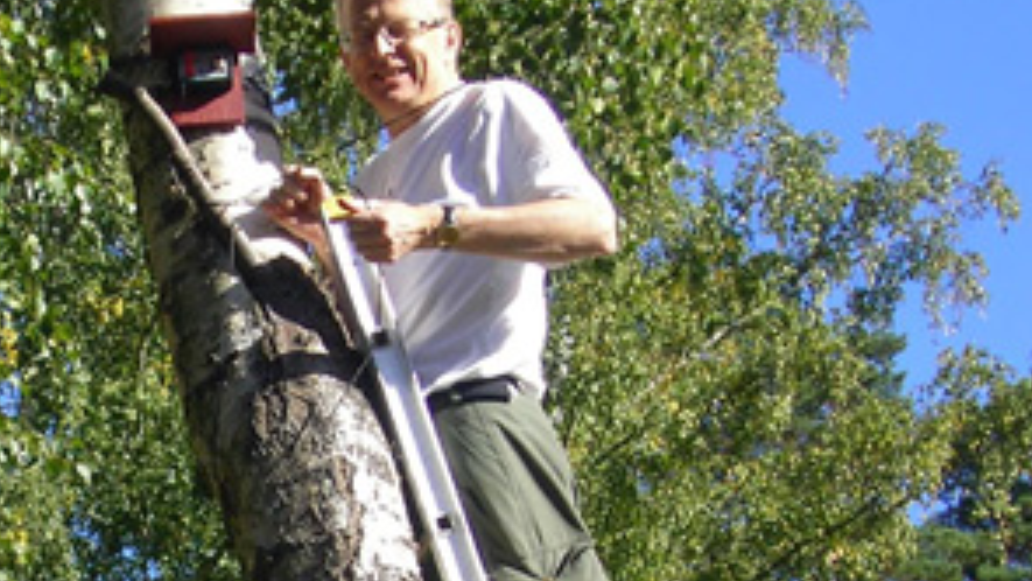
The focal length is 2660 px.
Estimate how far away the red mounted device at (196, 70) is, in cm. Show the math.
Opposite edges: (202, 13), (202, 130)
Actual span ≈ 16.2 cm
Apparent span = 130 - 13 = 117 px
Distance from the camera = focal length × actual span / apparent span = 2660 × 16.2 / 117 = 368.3 cm
